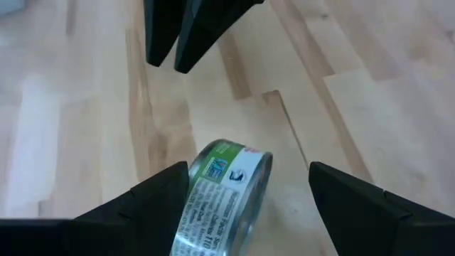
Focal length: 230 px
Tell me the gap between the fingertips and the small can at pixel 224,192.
approx. 16 mm
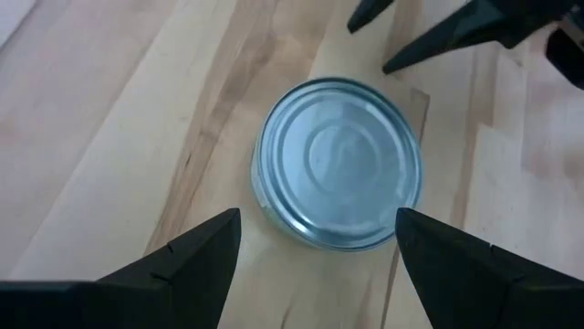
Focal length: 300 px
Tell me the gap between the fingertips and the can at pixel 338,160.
approx. 37 mm
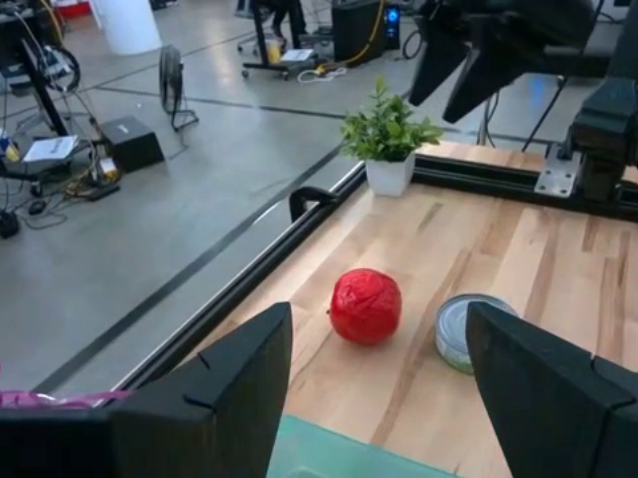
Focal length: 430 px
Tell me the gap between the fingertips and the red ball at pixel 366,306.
approx. 321 mm
